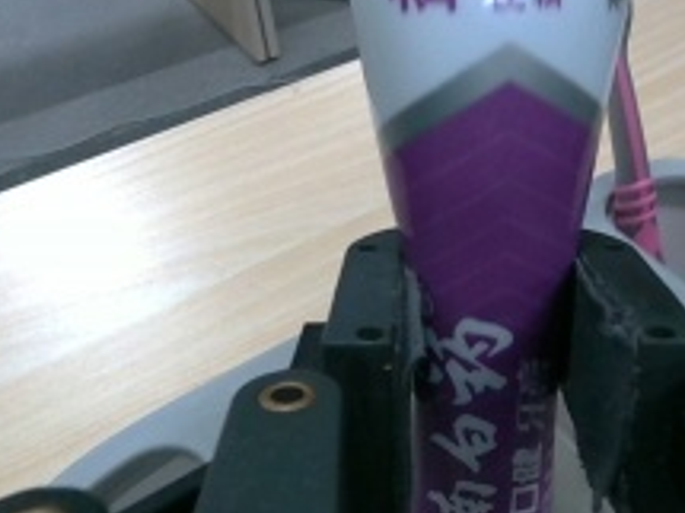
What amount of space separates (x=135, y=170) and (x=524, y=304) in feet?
0.978

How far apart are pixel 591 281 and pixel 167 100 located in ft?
5.476

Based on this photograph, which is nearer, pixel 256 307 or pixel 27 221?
pixel 256 307

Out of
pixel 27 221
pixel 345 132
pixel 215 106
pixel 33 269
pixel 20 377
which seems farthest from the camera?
pixel 215 106

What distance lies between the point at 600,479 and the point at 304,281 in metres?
0.212

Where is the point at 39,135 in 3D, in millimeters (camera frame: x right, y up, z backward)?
(-652, 266, -1595)

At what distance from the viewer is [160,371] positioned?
0.263 m

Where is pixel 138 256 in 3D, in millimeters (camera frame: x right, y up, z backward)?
(-85, 0, -308)

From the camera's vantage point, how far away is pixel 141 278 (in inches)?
11.75

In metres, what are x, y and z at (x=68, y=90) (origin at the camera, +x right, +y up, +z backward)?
(-0.642, 0.395, -1.724)

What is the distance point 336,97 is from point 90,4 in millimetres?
1921

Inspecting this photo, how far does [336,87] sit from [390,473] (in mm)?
333

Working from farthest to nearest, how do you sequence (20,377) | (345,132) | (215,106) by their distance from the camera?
1. (215,106)
2. (345,132)
3. (20,377)

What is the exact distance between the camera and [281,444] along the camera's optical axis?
64mm

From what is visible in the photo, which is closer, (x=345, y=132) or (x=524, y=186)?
(x=524, y=186)

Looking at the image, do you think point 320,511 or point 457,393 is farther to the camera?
point 457,393

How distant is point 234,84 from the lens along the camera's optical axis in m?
1.675

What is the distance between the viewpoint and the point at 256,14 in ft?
5.310

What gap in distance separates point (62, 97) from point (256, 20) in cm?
49.2

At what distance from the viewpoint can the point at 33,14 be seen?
2.042m

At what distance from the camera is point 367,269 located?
0.299ft

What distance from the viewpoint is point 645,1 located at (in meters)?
0.428

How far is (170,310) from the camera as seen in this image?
0.284 m
